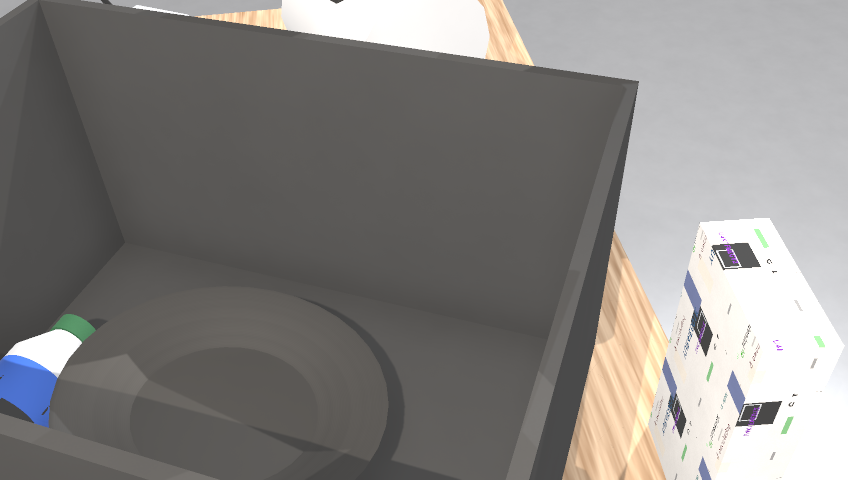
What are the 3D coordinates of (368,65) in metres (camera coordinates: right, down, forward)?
(-0.033, -0.105, 0.501)

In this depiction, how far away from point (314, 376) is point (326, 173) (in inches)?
5.42

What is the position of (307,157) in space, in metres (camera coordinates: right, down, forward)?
(-0.079, -0.056, 0.567)

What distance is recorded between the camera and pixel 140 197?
0.653 m

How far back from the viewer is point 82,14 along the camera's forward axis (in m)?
0.549

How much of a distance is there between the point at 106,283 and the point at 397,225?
251mm

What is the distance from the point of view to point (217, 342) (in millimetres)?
569

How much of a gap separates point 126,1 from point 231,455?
7.198 ft

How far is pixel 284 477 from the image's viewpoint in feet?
1.603

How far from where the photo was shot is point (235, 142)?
22.83 inches

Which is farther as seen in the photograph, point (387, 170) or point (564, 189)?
point (387, 170)

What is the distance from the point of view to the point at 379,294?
25.01 inches

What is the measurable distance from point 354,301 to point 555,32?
1711 millimetres

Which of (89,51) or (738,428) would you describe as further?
(89,51)

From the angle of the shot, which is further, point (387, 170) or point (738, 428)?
point (387, 170)

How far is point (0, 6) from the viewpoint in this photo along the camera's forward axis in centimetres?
239.3

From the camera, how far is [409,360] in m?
0.595

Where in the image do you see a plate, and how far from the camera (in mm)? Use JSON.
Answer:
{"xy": [228, 387], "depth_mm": 541}
